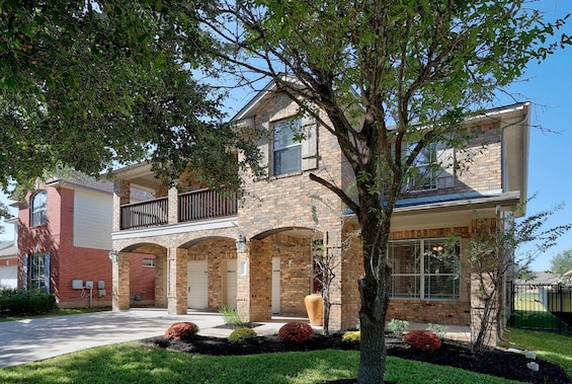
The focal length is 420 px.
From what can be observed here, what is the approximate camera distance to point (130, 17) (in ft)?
13.1

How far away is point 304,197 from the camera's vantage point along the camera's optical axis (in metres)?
12.1

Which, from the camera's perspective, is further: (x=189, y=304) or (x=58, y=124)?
(x=189, y=304)

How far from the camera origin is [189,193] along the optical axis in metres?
15.9

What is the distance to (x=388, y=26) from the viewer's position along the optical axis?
4.19 meters

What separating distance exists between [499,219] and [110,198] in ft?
63.2

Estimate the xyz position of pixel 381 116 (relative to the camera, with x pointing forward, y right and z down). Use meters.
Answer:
(4.79, 1.10, -0.88)

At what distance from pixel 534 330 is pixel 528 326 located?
30.9 inches

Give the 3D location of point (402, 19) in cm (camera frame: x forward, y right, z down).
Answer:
(407, 115, -170)

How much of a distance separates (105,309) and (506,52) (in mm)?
19927

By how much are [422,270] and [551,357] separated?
485 centimetres

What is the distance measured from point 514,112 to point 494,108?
4291 millimetres

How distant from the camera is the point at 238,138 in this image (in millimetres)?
8772

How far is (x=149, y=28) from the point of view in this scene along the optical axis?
4.32 metres

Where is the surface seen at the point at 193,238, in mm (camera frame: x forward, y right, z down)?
(15277, -3324, 1680)

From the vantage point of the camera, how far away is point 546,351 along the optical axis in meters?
9.16

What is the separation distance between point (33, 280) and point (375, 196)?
70.2ft

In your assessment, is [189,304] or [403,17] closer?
[403,17]

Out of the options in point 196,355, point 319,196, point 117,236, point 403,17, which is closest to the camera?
point 403,17

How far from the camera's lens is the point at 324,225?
37.9 feet

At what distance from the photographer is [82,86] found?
484 cm

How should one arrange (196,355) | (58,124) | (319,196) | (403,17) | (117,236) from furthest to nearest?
(117,236) → (319,196) → (196,355) → (58,124) → (403,17)

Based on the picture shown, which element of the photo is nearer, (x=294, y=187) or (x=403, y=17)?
(x=403, y=17)
